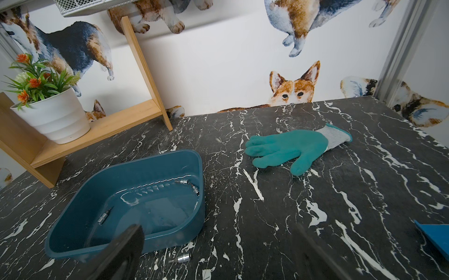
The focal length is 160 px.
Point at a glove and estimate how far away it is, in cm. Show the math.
Position in the image: (306, 144)
Opposite edges: (253, 159), (338, 145)
Apparent size = sqrt((338 - 253)^2 + (159 - 145)^2) = 86 px
Real size: about 18.8 cm
Distance = focal length * real size / apparent size = 160 * 18.8 / 86 = 35.0 cm
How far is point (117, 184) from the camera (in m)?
0.355
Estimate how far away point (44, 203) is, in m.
0.394
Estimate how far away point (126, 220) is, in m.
0.306
